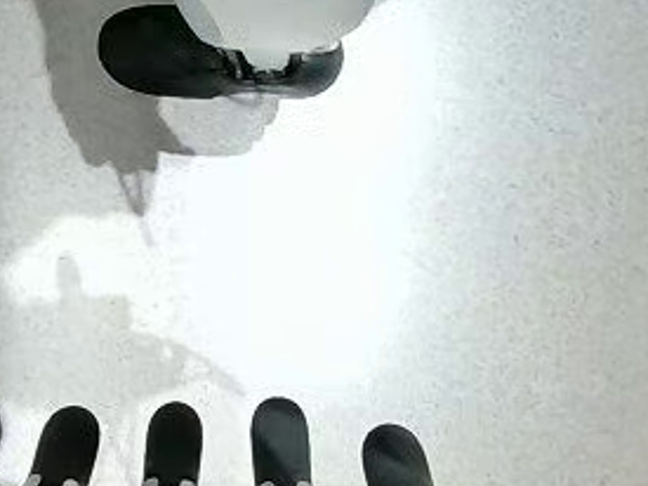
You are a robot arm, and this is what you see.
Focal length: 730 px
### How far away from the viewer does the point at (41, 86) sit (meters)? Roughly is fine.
0.56 m

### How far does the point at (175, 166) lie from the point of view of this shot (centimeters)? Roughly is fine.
57 cm

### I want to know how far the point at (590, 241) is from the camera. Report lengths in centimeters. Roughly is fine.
62 cm

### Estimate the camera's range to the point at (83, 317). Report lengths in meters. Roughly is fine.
0.57 m

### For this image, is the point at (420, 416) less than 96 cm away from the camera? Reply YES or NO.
YES

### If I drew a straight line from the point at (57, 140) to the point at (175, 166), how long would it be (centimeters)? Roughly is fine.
10 cm

